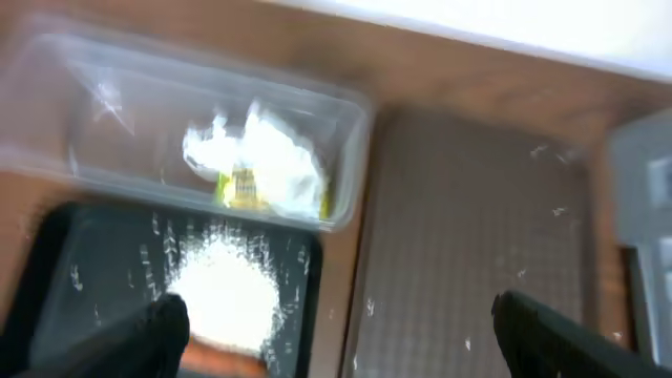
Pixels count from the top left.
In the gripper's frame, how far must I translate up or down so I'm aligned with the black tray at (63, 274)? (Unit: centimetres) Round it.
In the end effector's frame, the vertical correction needed to align with the black tray at (63, 274) is 15 centimetres down.
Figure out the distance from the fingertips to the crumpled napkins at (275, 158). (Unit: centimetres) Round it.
29 centimetres in a straight line.
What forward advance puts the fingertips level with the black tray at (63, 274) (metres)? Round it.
Roughly 0.20 metres.
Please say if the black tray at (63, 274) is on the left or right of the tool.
Should be left.
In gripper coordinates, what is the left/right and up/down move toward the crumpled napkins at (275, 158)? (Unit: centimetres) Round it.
The sideways and vertical offset from the gripper's axis to the crumpled napkins at (275, 158) is 7 centimetres to the left and 6 centimetres down.
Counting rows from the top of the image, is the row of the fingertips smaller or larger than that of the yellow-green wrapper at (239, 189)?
The row number is larger for the fingertips.
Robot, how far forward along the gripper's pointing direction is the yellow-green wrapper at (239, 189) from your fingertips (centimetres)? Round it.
About 26 centimetres.
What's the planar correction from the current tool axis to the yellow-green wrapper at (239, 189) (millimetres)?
Go 105 millimetres to the left and 88 millimetres down.
